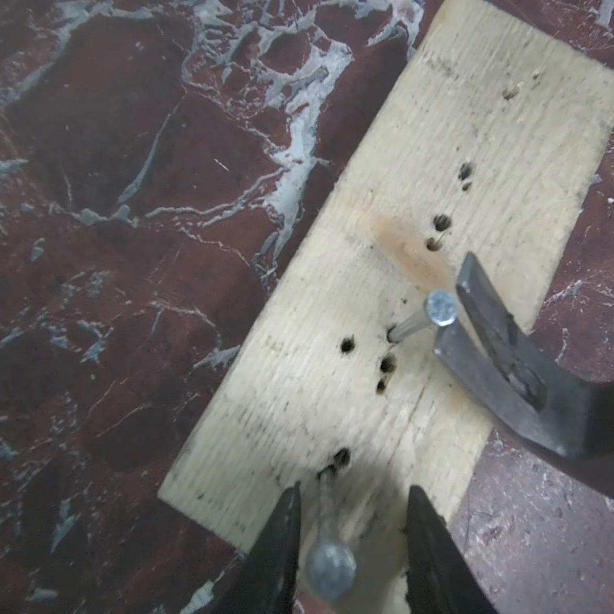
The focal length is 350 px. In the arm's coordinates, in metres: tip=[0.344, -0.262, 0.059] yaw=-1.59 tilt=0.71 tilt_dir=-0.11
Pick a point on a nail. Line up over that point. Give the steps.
Nail: pixel (440, 310)
Spot straight below the gripper: (352, 495)
Gap right in the image: about 0.014 m
Gap up in the image: about 0.041 m
Image right, in the arm's axes = (cos(yaw), sin(yaw)) = (cos(-1.59), sin(-1.59)) = (-0.019, -1.000)
Image up, in the arm's axes = (-sin(yaw), cos(yaw)) = (1.000, -0.019)
Move = gap right * image right + gap up * image up = 0.014 * (-0.019, -1.000) + 0.041 * (1.000, -0.019) = (0.041, -0.015) m
New position = tip + move = (0.344, -0.262) + (0.041, -0.015) = (0.385, -0.277) m
Distance to move = sqrt(0.041^2 + (-0.015)^2) = 0.044 m
Already lined up (within 0.02 m)? 0.044 >= 0.02, so no
